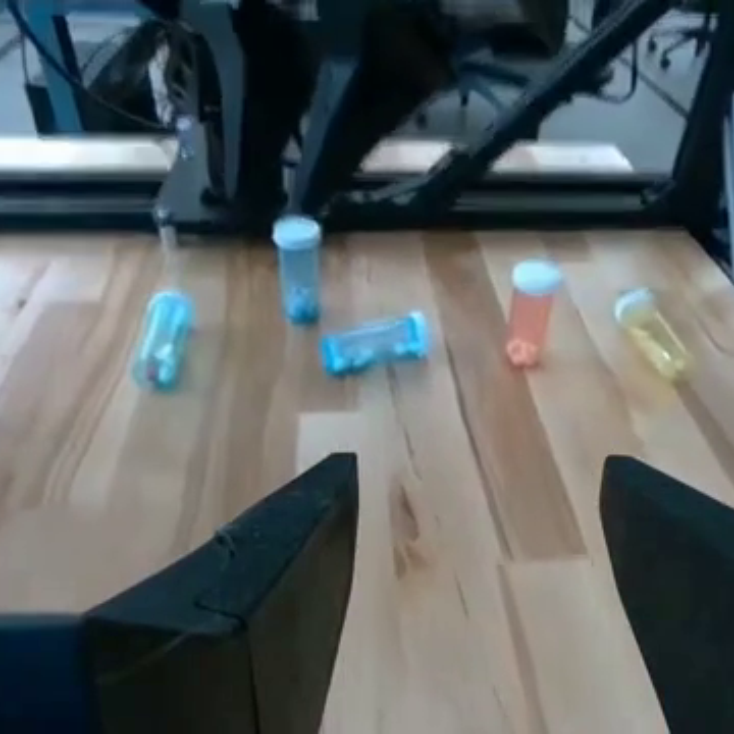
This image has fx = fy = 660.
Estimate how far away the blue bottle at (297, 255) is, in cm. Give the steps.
True span ≈ 6.6 cm
Endpoints: (297, 217), (297, 323)
Span in the image = 323 - 217 = 106 px
Distance from the camera = focal length × true span / span in the image = 660 × 6.6 / 106 = 41.1 cm
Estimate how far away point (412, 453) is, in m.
0.339
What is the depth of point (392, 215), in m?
0.512
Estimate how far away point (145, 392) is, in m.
0.362
